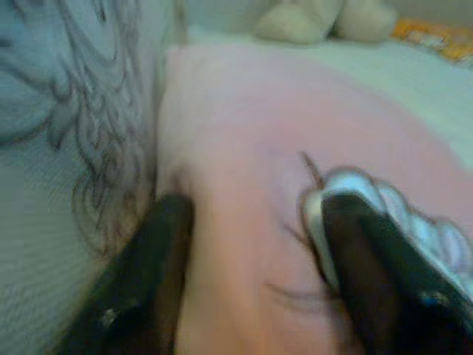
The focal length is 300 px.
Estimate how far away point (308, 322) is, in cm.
7.8
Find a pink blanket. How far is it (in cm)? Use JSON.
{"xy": [245, 107], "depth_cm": 14.9}
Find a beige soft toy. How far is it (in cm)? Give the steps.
Position in the image: (294, 21)
Edge pixels: (258, 22), (395, 22)
Apparent size = 395 - 258 = 137 px
Actual size: about 43.7 cm
Distance from the camera = focal length * actual size / apparent size = 300 * 43.7 / 137 = 95.7 cm
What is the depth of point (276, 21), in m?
0.919
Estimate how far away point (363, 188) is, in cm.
12.3
